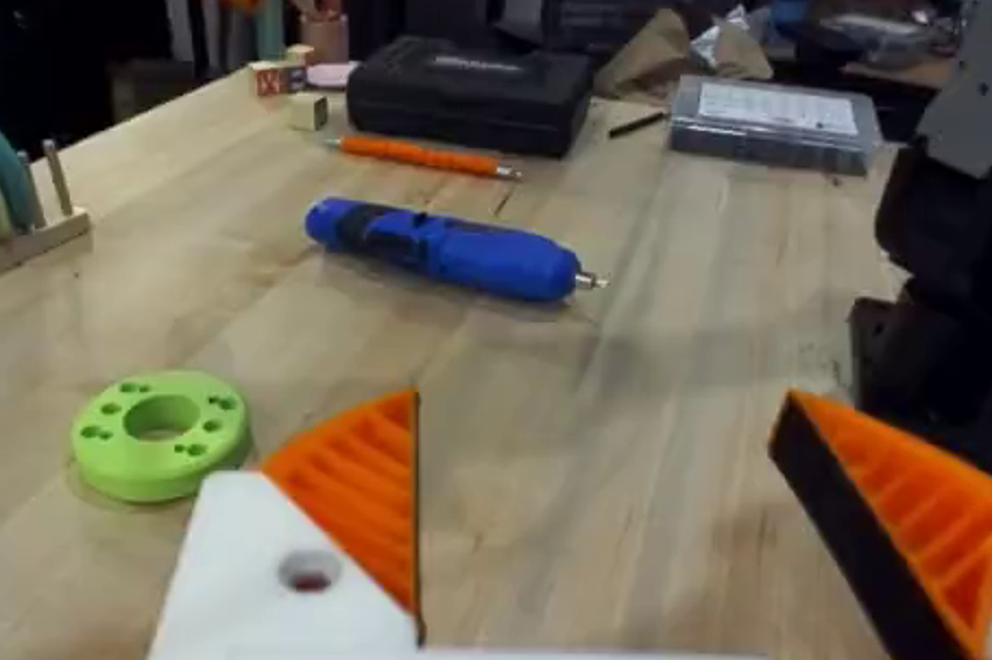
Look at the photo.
What's the grasp width for the lime-green round disc? Tell me briefly.

About 3in across.

Which of the lime-green round disc or the black case is the shorter distance from the camera? Tell me briefly.

That's the lime-green round disc.

Tell me how far it is between the lime-green round disc seen at [160, 432] and the black case seen at [485, 101]. Tell me briefly.

Best guess: 19in.

